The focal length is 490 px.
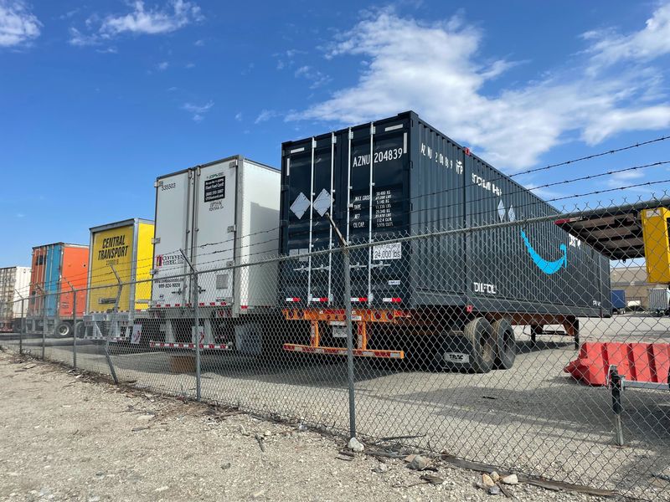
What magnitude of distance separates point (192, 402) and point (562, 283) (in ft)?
36.1

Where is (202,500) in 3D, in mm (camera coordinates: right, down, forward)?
(-950, 1790, 3514)

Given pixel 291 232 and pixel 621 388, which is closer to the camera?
pixel 621 388

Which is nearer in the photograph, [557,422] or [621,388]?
[621,388]

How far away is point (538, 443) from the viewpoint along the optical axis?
489 cm

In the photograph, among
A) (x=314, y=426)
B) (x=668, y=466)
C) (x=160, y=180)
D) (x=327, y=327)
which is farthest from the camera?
(x=160, y=180)

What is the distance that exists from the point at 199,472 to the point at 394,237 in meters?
4.81

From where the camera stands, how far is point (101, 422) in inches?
228

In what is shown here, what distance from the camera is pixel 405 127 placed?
26.0ft

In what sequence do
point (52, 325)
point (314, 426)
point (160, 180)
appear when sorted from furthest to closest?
1. point (52, 325)
2. point (160, 180)
3. point (314, 426)

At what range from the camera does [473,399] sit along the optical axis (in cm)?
702

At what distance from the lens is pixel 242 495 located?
3.59 metres

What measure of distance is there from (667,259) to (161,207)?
9.85 m

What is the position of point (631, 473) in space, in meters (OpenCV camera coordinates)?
(2.38, 1.79, 3.94)

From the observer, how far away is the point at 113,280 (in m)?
15.6

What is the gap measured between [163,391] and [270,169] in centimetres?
497

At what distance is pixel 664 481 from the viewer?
3715 millimetres

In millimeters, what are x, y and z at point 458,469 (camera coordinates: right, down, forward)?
(995, 1764, 3953)

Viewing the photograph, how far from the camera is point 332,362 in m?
10.8

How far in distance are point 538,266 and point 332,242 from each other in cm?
605

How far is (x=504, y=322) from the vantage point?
9938 mm

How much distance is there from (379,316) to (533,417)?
2664 millimetres

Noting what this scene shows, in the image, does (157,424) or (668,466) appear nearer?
(668,466)
